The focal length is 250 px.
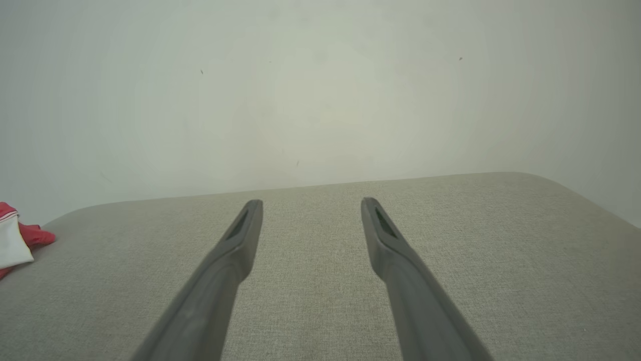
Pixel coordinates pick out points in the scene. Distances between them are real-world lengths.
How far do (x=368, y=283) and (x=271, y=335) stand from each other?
0.341ft

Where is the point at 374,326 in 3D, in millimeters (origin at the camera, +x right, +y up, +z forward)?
(46, -110, 210)

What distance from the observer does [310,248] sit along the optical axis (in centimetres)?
30.3

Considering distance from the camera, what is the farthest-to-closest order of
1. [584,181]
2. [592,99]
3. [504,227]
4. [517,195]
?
[584,181]
[592,99]
[517,195]
[504,227]

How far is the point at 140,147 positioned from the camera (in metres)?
0.655

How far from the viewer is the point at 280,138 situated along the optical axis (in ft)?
2.011

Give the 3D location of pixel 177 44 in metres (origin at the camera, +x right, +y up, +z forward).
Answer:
(-0.327, 0.353, 0.541)

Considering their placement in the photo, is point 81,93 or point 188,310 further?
point 81,93

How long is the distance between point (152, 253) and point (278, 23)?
50.1 centimetres

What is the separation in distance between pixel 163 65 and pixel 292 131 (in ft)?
1.111

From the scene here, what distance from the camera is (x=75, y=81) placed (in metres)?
0.594

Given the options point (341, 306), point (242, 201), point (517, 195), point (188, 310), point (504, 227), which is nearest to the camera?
point (188, 310)

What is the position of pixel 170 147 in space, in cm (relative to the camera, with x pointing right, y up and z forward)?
(-40.5, 13.9, 64.8)

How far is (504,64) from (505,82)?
0.036 meters

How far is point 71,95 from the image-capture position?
0.610 meters

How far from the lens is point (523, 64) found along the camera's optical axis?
497mm

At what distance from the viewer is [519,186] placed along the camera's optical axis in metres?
0.393

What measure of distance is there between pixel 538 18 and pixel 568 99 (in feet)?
0.616

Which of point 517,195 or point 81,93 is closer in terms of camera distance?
point 517,195

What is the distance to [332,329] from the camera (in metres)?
0.212

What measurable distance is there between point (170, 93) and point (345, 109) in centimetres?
43.0

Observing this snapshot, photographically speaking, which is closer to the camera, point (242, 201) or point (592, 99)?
point (242, 201)

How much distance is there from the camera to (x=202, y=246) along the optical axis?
13.08 inches
